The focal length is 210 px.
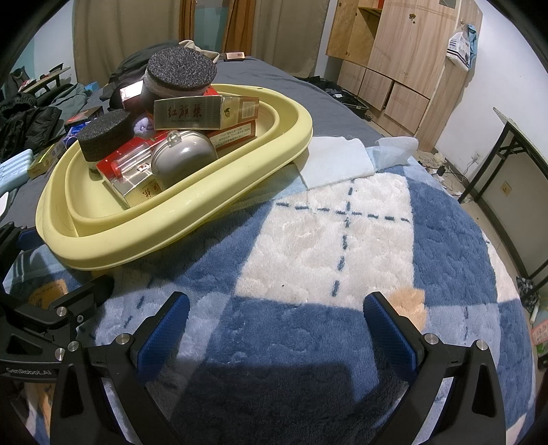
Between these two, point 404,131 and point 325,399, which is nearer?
point 325,399

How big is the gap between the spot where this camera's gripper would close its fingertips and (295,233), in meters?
0.04

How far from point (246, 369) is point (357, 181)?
0.16 meters

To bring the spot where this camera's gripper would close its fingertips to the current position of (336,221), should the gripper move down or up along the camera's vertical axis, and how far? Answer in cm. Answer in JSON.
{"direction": "up", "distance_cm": 4.4}

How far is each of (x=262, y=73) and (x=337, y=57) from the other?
5.987 feet

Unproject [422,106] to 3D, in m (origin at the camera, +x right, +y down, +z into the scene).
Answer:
(1.066, -0.918, 1.081)

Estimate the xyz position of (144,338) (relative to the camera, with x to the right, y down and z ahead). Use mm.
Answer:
(-50, 41, 63)

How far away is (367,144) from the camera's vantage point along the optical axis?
236 millimetres

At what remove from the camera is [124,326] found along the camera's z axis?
0.302ft

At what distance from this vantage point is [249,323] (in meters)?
0.10

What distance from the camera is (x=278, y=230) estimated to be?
13.8 cm

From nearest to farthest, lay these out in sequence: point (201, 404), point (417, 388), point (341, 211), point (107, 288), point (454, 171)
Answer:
point (417, 388)
point (201, 404)
point (107, 288)
point (341, 211)
point (454, 171)

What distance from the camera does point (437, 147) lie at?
1380 millimetres

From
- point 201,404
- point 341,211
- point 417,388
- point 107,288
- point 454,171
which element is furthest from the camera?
point 454,171

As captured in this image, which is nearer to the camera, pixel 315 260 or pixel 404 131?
pixel 315 260

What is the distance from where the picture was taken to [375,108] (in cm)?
147.3

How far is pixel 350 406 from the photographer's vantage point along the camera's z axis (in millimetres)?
74

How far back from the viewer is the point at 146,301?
0.341 ft

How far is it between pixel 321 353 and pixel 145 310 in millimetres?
99

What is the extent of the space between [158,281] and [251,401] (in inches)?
3.36

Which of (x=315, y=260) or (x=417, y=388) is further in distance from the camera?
(x=315, y=260)

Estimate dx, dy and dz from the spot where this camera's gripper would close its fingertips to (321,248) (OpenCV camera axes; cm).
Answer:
(2.7, -2.7, 0.2)

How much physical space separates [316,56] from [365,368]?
236.7 cm

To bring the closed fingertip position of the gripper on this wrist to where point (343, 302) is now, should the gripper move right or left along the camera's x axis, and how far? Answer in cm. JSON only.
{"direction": "right", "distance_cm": 3.6}

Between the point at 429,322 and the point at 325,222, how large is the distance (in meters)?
0.10

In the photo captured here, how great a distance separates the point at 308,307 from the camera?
0.353ft

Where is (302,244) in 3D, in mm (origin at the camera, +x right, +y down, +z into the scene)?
(17, 7, 132)
